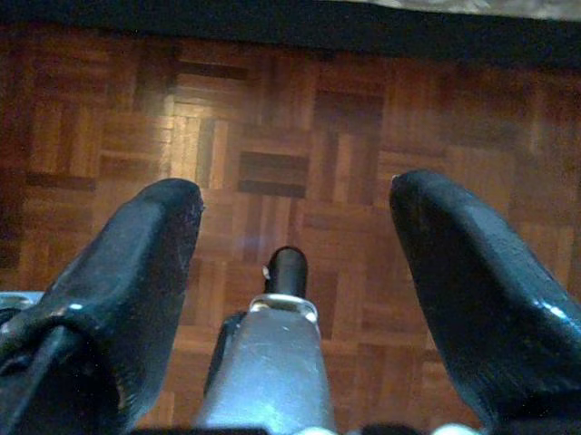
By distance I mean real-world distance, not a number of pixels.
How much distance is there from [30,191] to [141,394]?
2.511 feet

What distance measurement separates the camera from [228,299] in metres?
0.676

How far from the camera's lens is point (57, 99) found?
0.669 m

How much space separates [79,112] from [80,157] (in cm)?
8.3

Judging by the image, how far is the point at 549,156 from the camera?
26.97 inches

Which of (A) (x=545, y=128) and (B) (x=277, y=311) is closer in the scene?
(B) (x=277, y=311)

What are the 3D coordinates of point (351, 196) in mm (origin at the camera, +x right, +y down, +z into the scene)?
(120, -37, 676)

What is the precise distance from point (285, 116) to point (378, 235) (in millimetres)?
282

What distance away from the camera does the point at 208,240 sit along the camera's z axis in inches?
26.55

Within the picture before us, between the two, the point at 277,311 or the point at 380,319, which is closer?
the point at 277,311

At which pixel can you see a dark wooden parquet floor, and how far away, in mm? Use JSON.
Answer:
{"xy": [300, 118], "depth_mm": 673}

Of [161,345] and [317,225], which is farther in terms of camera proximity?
[317,225]

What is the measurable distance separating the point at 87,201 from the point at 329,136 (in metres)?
0.470

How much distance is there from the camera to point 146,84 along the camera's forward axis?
668 millimetres

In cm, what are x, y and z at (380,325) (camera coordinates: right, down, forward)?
(17.7, 20.9, 68.4)

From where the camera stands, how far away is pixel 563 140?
684mm

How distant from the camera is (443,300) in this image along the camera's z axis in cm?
7.4

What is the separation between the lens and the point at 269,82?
67.0 centimetres
